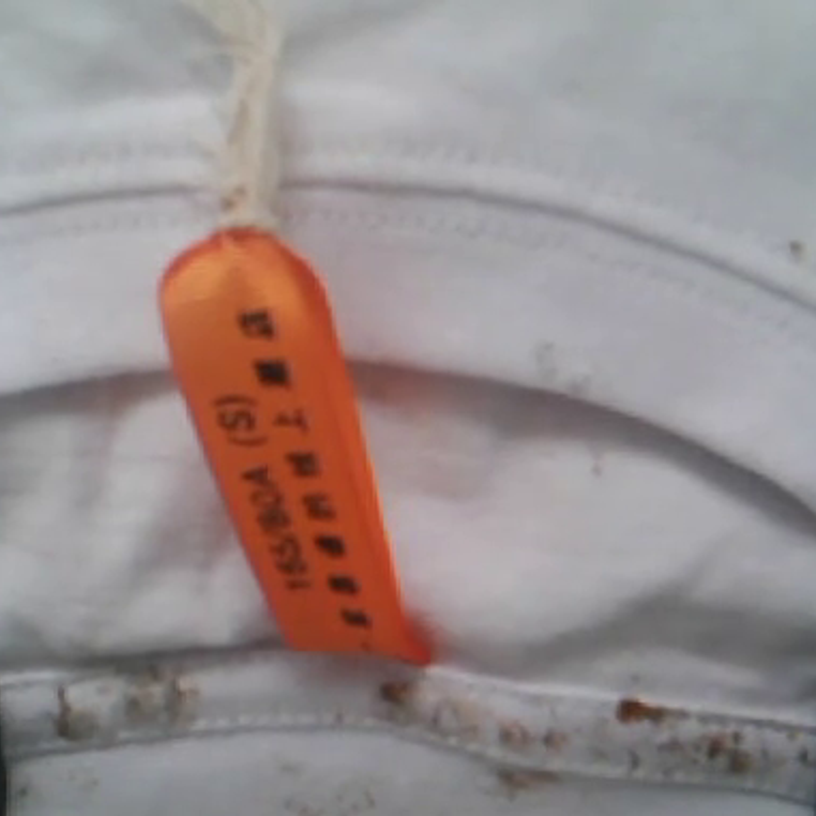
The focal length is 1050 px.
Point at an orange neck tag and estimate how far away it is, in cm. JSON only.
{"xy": [264, 380], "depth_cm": 9.7}
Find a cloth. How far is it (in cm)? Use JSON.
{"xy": [709, 288], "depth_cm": 10.7}
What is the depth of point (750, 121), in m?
0.10
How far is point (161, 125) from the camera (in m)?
0.10
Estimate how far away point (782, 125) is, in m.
0.10
